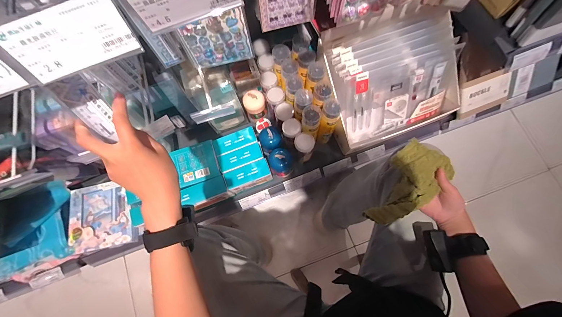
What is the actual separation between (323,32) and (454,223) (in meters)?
0.501

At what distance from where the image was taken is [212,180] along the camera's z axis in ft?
2.122

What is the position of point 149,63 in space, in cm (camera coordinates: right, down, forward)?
(-30.1, -21.8, 55.0)

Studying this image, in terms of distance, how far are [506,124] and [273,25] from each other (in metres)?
1.036

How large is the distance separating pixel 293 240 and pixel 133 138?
2.310ft

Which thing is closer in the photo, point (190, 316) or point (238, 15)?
point (190, 316)

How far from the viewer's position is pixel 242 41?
43.2cm

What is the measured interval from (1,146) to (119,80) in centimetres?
39.4

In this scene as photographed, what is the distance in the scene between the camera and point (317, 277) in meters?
0.776

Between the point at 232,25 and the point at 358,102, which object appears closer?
the point at 232,25

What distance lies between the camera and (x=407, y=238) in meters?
0.488

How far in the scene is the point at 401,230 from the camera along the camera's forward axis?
0.497 metres

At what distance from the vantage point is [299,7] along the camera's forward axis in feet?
1.452

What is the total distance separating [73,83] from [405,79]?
2.298 feet

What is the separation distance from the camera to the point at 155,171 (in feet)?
0.976

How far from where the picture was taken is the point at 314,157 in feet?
2.460

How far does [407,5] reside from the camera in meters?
0.601

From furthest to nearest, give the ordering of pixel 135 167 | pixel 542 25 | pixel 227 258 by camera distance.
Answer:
pixel 542 25
pixel 227 258
pixel 135 167

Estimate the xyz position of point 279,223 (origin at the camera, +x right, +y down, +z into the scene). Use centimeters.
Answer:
(-0.5, 23.8, 87.8)

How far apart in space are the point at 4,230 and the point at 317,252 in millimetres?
876

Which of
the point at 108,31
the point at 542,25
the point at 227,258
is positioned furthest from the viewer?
the point at 542,25

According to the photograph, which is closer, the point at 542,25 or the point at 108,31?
the point at 108,31

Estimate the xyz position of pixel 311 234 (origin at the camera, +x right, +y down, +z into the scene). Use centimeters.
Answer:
(11.2, 27.9, 88.3)
